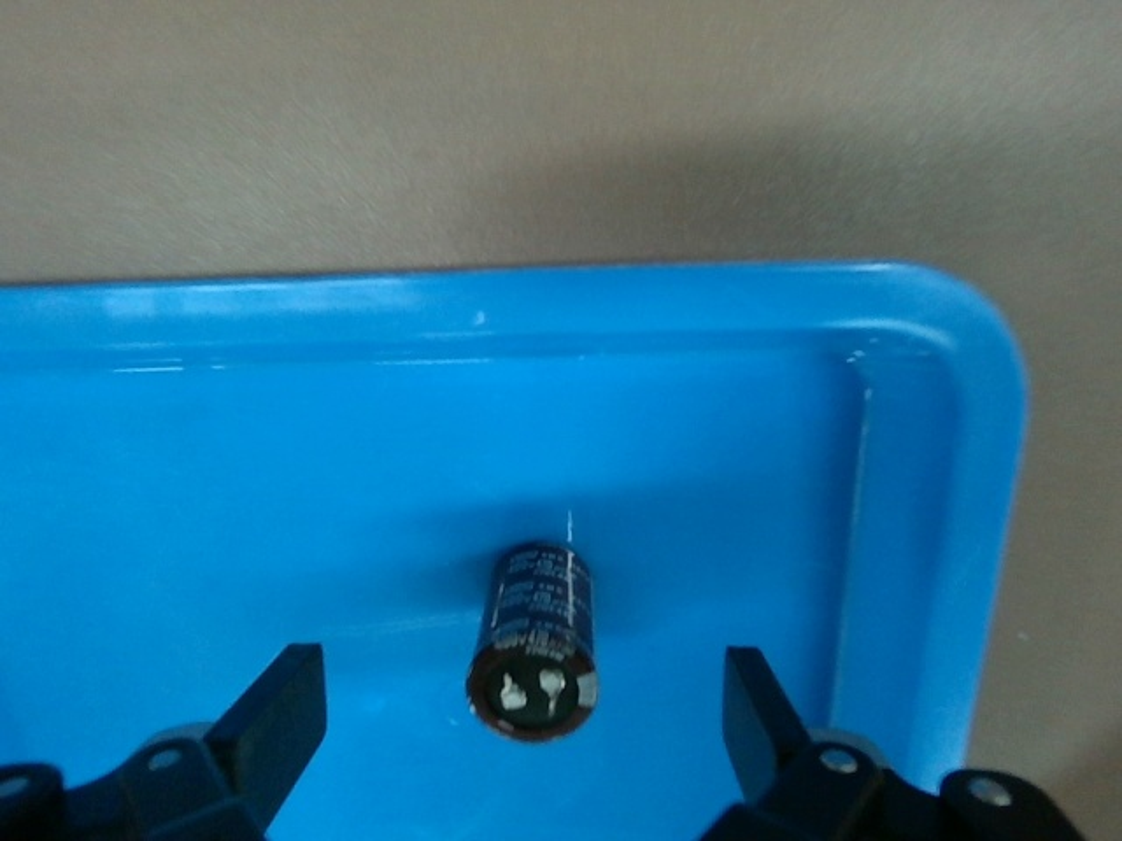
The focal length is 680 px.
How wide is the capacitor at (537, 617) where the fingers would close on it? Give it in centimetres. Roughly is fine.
3 cm
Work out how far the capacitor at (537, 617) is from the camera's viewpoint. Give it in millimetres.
158 mm
